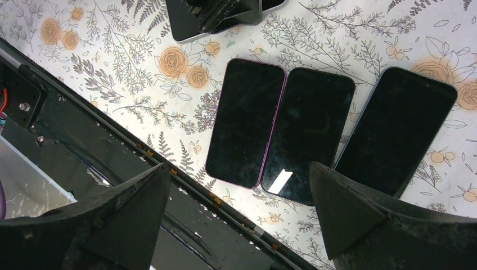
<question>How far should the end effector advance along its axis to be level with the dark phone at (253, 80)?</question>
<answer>0.148 meters</answer>
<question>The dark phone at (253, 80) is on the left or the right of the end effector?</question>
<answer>right</answer>
